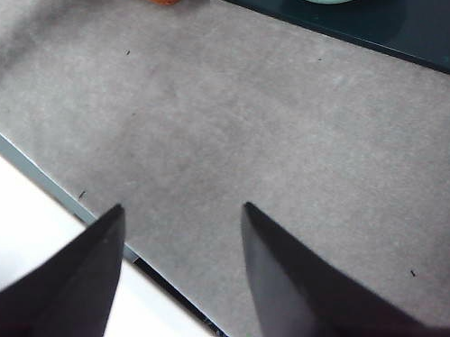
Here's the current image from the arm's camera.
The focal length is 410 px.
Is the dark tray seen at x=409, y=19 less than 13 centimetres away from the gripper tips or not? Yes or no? no
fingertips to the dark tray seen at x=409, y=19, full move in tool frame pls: right: 18.8 centimetres, up: 2.7 centimetres and forward: 24.0 centimetres
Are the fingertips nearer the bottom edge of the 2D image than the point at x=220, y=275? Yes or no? no
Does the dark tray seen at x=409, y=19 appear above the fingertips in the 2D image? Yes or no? yes
